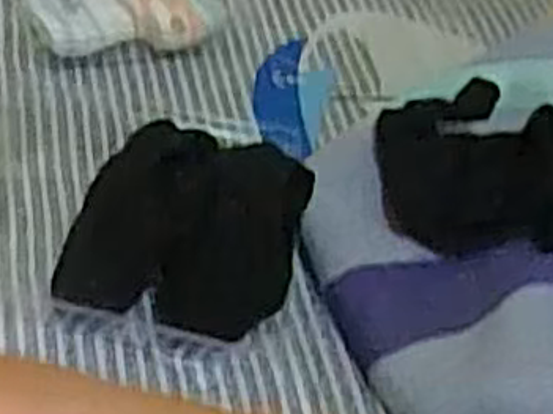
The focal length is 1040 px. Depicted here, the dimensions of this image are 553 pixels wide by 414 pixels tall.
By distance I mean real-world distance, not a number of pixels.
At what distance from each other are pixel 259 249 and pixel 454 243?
0.097 m

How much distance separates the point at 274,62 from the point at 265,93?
0.069 feet

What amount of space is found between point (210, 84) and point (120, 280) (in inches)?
6.49

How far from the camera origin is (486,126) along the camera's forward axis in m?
0.519

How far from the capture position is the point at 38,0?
543 mm

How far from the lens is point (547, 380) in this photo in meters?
0.451

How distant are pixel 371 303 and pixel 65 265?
134mm

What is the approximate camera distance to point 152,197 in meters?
0.463

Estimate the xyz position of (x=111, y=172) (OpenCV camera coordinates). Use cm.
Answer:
(-7.6, -1.5, 47.1)

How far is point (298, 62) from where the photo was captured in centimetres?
59.8

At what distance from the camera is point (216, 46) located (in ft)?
1.891

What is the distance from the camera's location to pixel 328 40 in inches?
24.17

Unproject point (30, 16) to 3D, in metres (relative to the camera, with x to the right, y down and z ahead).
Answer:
(-0.130, -0.101, 0.536)

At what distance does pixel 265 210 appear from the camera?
458mm

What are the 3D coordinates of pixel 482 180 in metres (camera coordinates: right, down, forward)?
(0.093, -0.014, 0.508)

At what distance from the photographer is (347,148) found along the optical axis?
51.9cm
